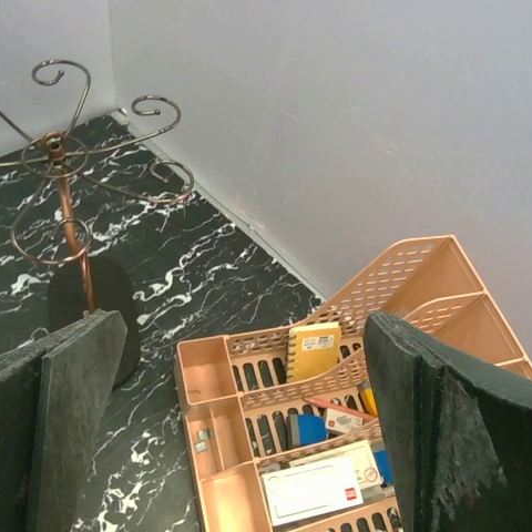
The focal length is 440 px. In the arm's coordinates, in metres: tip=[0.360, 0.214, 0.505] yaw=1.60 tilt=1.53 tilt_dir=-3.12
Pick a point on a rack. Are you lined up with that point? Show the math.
Rack: at (236, 398)
Spot straight below the gripper: (170, 522)
Error right in the picture ≈ 0.064 m
Error up in the picture ≈ 0.126 m
Picture right, in the arm's axes = (cos(yaw), sin(yaw)) = (cos(1.60), sin(1.60)) = (-0.029, 1.000)
Picture up, in the arm's axes = (-sin(yaw), cos(yaw)) = (-1.000, -0.029)
Move = error right × picture right + error up × picture up = 0.064 × (-0.029, 1.000) + 0.126 × (-1.000, -0.029) = (-0.128, 0.060) m
New position = tip + move = (0.360, 0.214) + (-0.128, 0.060) = (0.232, 0.274) m
Length of the move = √((-0.128)² + 0.060²) = 0.141 m
Lined up (within 0.02 m)? 0.141 ≥ 0.02, so no
